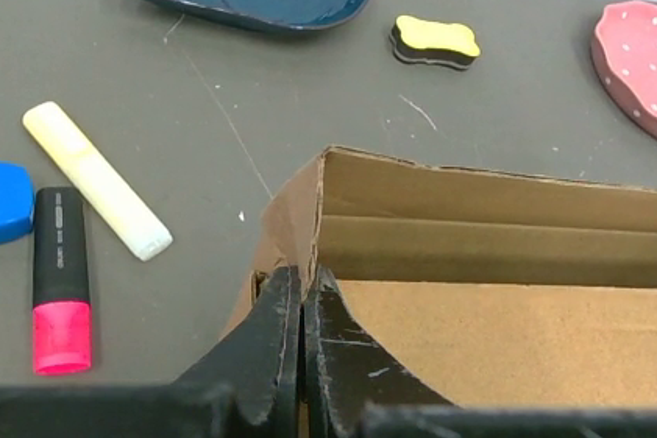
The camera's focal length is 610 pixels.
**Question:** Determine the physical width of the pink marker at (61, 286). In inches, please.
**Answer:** Approximately 1.0in.

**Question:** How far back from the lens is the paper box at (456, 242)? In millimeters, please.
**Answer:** Somewhere near 178mm.

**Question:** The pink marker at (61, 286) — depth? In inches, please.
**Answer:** The camera is 12.2in from the pink marker at (61, 286).

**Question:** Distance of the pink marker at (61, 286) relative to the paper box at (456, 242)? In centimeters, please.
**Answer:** 21.4cm or so.

